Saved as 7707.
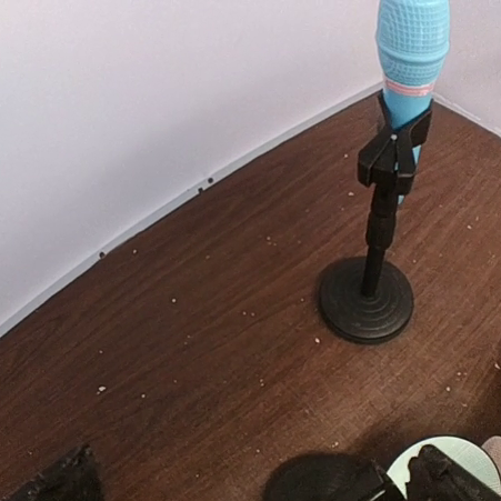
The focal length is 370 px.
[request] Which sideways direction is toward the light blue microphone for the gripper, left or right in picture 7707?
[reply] right
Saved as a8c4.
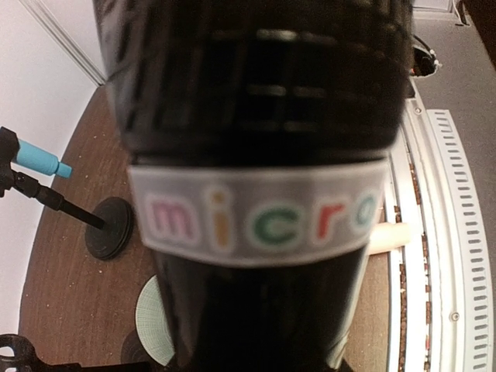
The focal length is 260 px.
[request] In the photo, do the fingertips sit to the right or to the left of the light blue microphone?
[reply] right
